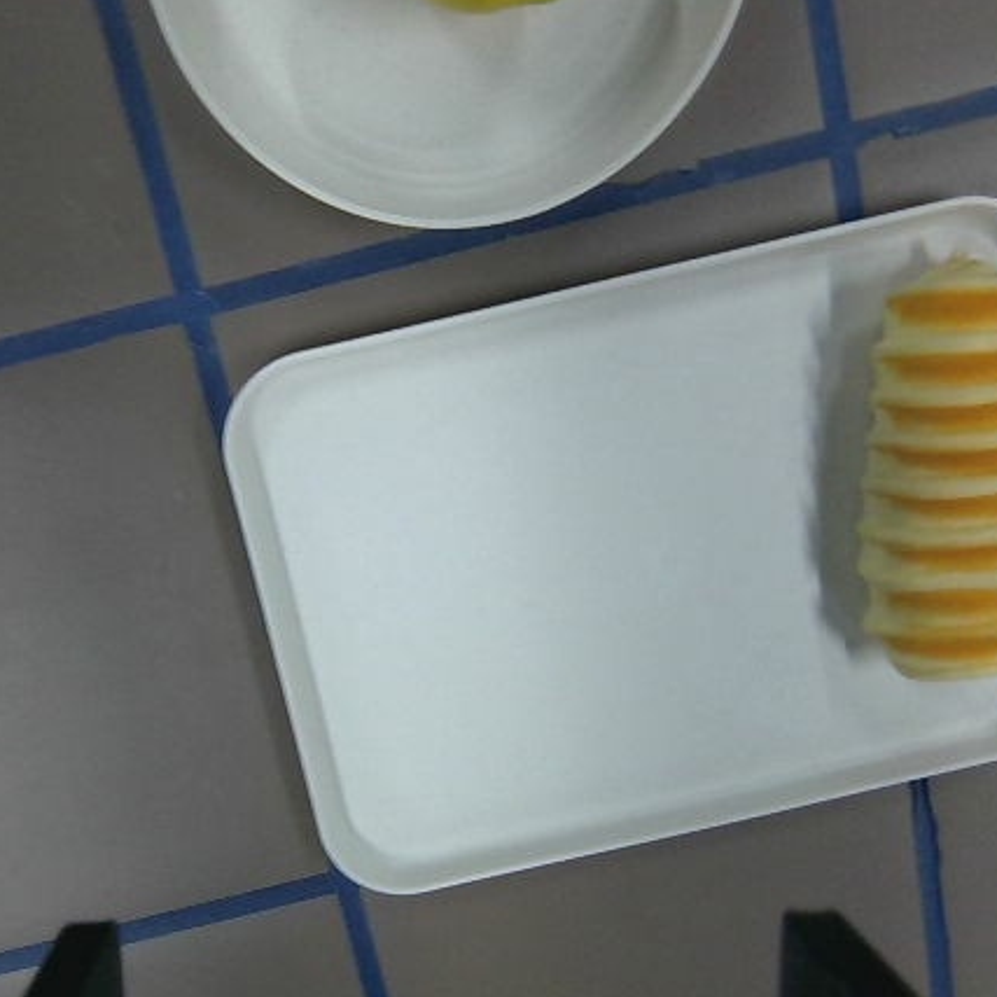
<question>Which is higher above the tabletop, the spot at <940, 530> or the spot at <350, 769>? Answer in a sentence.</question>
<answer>It's the spot at <940, 530>.</answer>
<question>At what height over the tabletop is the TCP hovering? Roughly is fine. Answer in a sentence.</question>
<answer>The tips are 27 centimetres up.</answer>
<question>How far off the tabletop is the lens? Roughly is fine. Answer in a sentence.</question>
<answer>The camera is at 41 centimetres.</answer>
